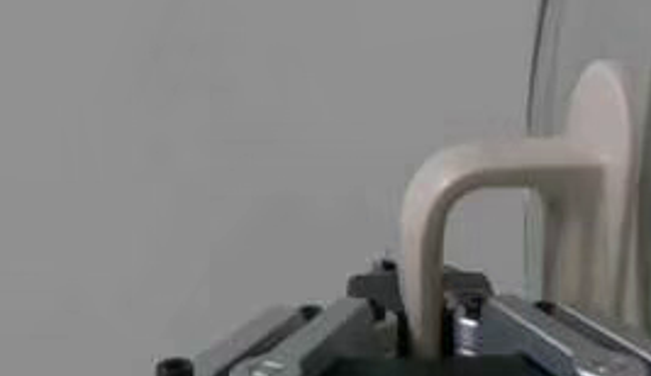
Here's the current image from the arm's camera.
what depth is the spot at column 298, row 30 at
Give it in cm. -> 49.7
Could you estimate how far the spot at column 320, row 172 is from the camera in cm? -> 51.2
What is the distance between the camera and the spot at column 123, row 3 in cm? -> 50.3
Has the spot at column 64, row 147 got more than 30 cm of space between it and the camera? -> yes
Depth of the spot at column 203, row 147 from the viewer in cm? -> 51.4
